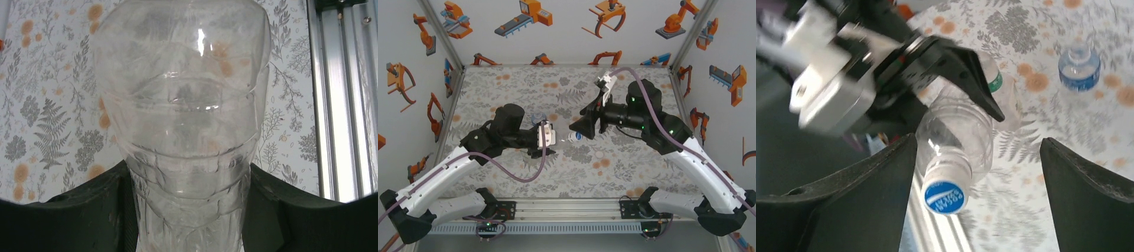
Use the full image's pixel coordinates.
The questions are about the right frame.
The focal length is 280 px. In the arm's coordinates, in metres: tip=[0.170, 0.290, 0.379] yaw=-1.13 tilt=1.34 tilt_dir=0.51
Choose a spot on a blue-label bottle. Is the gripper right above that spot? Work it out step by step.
Blue-label bottle: at (1079, 69)
Where the gripper would land: (1041, 210)
Error right in the picture ~ 0.086 m
Error up in the picture ~ 0.188 m
Picture right, in the arm's axes = (cos(yaw), sin(yaw)) = (cos(-1.13), sin(-1.13)) = (0.427, -0.904)
Picture up, in the arm's axes = (-sin(yaw), cos(yaw)) = (0.904, 0.427)
Move = error right * picture right + error up * picture up = 0.086 * (0.427, -0.904) + 0.188 * (0.904, 0.427) = (0.207, 0.003) m
Goal = tip + move = (0.170, 0.290) + (0.207, 0.003) = (0.377, 0.293) m
Distance to move = sqrt(0.207**2 + 0.003**2) = 0.207 m
Lined up (within 0.02 m)? 0.207 >= 0.02, so no
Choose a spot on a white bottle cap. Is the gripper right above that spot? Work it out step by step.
White bottle cap: at (946, 195)
Where the gripper would land: (1041, 210)
Error right in the picture ~ -0.028 m
Error up in the picture ~ -0.023 m (measured parallel to the ground, though from here the point appears above the landing spot)
Picture right, in the arm's axes = (cos(yaw), sin(yaw)) = (cos(-1.13), sin(-1.13)) = (0.427, -0.904)
Picture up, in the arm's axes = (-sin(yaw), cos(yaw)) = (0.904, 0.427)
Move = error right * picture right + error up * picture up = -0.028 * (0.427, -0.904) + (-0.023) * (0.904, 0.427) = (-0.033, 0.015) m
Goal = tip + move = (0.170, 0.290) + (-0.033, 0.015) = (0.137, 0.305) m
Distance to move = sqrt((-0.033)**2 + 0.015**2) = 0.036 m
Lined up (within 0.02 m)? 0.036 >= 0.02, so no
